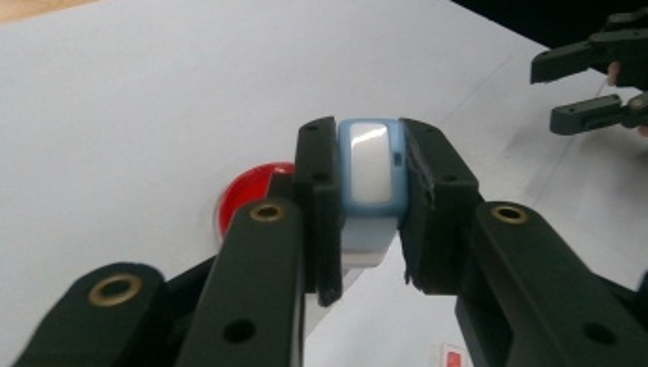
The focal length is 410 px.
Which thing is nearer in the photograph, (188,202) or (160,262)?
(160,262)

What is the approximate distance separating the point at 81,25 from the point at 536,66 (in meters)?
0.358

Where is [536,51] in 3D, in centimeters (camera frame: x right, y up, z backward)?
(23.7, 14.7, -44.7)

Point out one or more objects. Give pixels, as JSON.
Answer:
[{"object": "round red-filled dish", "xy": [245, 196]}]

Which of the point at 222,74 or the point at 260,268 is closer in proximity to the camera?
the point at 260,268

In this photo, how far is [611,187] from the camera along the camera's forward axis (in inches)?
12.30

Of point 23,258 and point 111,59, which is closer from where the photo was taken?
point 23,258

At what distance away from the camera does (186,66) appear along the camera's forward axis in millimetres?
323

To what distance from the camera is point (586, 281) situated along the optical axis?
5.9cm

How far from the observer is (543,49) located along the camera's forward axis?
1.495 feet

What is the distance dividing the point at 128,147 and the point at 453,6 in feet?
1.356

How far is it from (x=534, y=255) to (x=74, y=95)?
1.001 ft

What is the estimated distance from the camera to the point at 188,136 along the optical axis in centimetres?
27.3

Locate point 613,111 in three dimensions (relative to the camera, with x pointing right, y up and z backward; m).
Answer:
(0.188, 0.046, -0.257)

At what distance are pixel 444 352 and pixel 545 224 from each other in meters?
0.151

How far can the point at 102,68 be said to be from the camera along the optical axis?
0.305 m

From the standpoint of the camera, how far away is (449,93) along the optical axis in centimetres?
36.2

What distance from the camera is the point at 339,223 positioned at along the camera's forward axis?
0.085m
